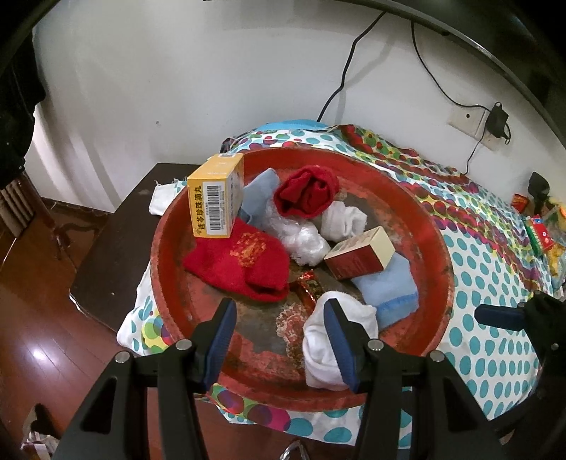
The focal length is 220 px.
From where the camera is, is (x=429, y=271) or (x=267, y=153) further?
(x=267, y=153)

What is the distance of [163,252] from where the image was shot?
0.619ft

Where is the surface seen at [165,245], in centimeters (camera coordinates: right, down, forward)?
(-11.4, 0.2, 19.5)

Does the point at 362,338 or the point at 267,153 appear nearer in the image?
the point at 362,338

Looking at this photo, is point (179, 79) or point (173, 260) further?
point (179, 79)

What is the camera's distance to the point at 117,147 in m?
0.560

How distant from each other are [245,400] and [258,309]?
0.085 metres

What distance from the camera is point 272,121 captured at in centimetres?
44.2

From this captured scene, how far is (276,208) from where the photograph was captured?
20.7cm

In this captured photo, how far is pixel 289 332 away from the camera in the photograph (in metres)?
0.183

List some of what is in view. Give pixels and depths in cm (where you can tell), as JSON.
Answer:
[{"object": "plugged charger", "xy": [495, 120]}, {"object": "yellow box", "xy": [215, 198], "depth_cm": 14.7}, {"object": "red-and-cream box", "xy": [361, 255], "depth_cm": 17.6}, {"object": "worn red tray", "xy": [426, 247], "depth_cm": 23.4}, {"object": "candy wrapper", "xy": [307, 287], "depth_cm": 18.7}]

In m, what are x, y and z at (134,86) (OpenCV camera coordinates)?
(-0.401, -0.434, 0.379)

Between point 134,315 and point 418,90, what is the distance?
676 mm

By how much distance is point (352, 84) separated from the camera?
335mm

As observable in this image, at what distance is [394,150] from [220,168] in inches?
16.09

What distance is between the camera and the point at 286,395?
125 millimetres

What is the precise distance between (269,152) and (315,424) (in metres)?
0.335

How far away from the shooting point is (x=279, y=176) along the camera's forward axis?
1.028 feet
